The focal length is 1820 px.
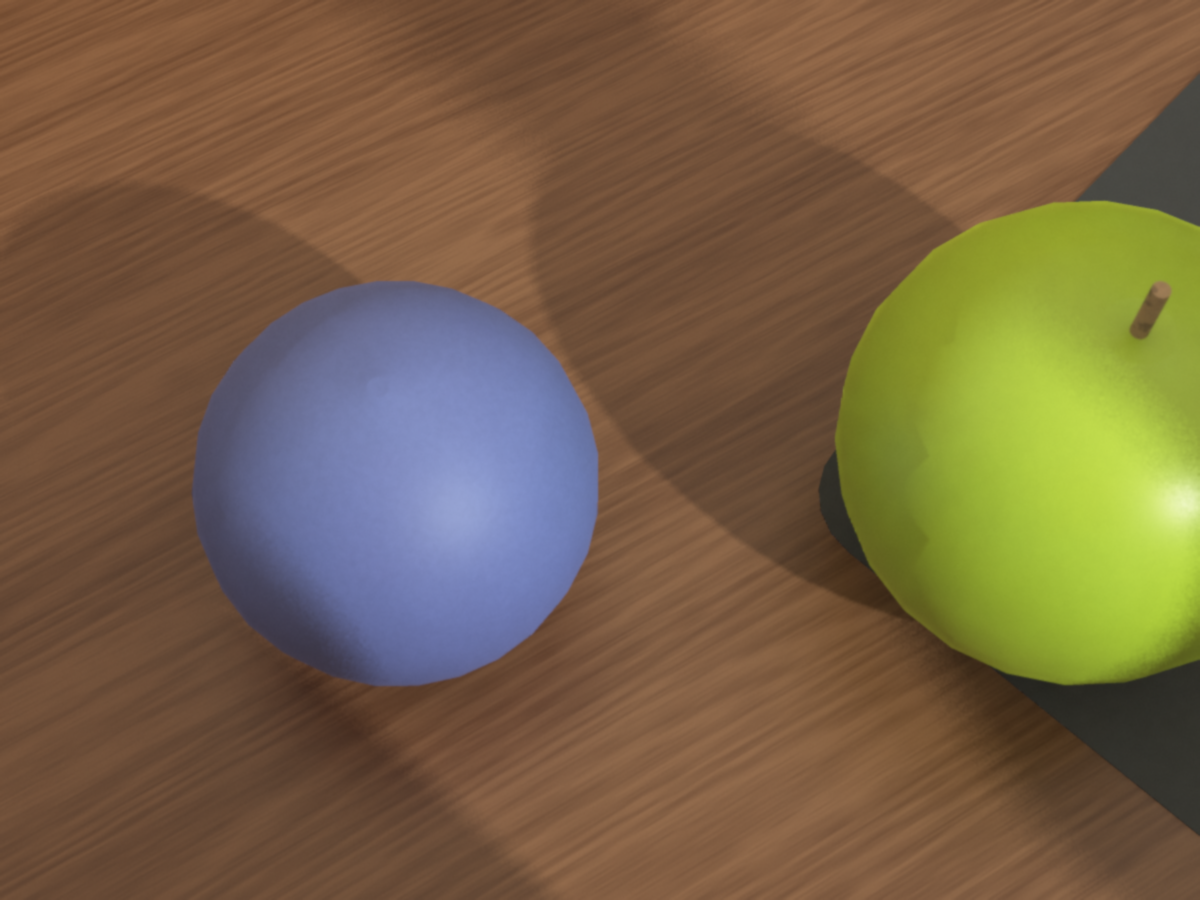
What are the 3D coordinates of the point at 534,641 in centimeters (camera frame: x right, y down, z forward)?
(-1.0, 3.0, 28.4)

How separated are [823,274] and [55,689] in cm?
14.4

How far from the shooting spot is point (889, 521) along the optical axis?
25.0 cm

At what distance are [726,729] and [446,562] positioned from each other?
0.063 m

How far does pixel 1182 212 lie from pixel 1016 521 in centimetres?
11.1

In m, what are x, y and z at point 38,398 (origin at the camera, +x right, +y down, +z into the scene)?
(-0.093, -0.009, 0.302)

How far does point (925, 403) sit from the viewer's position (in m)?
0.242

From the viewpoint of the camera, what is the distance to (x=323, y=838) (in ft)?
0.886

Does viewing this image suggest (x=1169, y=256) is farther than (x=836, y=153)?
No

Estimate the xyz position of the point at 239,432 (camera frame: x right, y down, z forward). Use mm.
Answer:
(-48, -2, 243)

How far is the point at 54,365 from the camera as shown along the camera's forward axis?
1.001 feet

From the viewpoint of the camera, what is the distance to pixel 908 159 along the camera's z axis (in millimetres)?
326

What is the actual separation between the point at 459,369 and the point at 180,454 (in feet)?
0.250

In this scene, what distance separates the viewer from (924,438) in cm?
24.2

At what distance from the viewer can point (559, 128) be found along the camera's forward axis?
328mm

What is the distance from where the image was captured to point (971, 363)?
23.9 cm

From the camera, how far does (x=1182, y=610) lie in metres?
0.238

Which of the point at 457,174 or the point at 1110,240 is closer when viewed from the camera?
the point at 1110,240

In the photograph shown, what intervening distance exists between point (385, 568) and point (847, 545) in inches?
3.42
